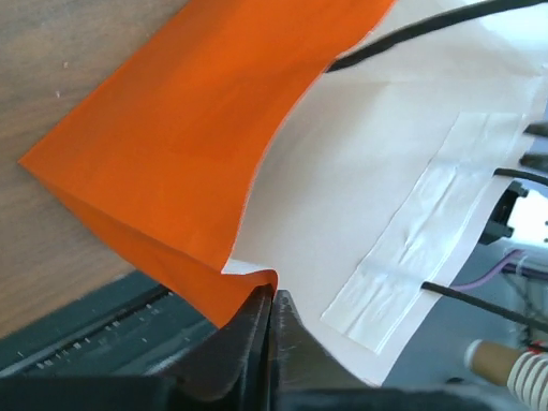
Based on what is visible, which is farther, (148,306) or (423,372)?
(423,372)

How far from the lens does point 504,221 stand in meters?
0.429

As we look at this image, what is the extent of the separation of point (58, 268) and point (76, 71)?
155 millimetres

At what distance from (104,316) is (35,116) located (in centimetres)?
17.3

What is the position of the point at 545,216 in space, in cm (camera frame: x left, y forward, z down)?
(-28.5, 42.1, 1.1)

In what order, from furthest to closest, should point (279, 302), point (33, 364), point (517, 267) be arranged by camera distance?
1. point (517, 267)
2. point (33, 364)
3. point (279, 302)

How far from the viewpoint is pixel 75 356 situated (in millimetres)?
359

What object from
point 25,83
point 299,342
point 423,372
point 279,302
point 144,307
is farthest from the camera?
point 423,372

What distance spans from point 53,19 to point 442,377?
29.18 inches

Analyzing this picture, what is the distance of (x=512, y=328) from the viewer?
2.749 feet

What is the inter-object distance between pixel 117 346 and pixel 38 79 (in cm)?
22.9

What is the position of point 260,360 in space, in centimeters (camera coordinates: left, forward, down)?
(0.3, 8.8, 3.3)

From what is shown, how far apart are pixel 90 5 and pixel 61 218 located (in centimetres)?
16.3

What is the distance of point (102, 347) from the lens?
371mm

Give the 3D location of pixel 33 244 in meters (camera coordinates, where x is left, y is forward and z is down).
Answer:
(0.185, 0.329, 0.030)

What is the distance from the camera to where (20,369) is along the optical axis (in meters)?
0.337

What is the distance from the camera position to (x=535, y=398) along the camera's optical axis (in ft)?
2.016

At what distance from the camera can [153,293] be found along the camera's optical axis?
0.392m

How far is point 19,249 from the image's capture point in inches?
12.76

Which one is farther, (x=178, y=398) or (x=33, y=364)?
(x=33, y=364)

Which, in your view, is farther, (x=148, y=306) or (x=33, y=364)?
(x=148, y=306)

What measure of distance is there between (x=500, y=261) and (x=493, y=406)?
825 mm

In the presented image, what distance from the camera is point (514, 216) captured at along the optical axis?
42.7 centimetres
